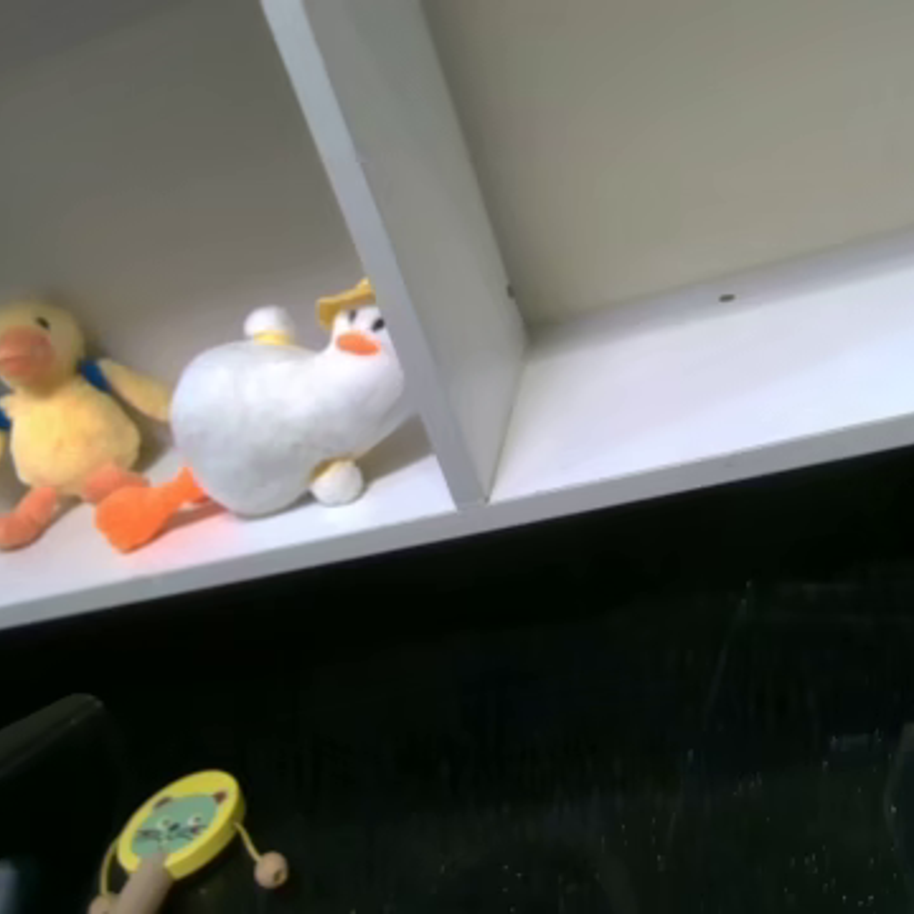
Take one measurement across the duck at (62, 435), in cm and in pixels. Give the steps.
Actual size ≈ 12.1 cm
Edges: (46, 527), (81, 326)
Size in the image = √((81 − 46)² + (527 − 326)²) = 204 px
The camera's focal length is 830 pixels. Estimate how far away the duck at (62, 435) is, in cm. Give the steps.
Depth = focal length × actual size ÷ size in the image = 830 × 12.1 ÷ 204 = 49.2 cm
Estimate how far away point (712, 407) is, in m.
0.355
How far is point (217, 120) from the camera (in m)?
0.442
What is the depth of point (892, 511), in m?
0.375
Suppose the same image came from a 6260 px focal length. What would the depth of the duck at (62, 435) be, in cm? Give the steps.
Depth = focal length × actual size ÷ size in the image = 6260 × 12.1 ÷ 204 = 371.3 cm
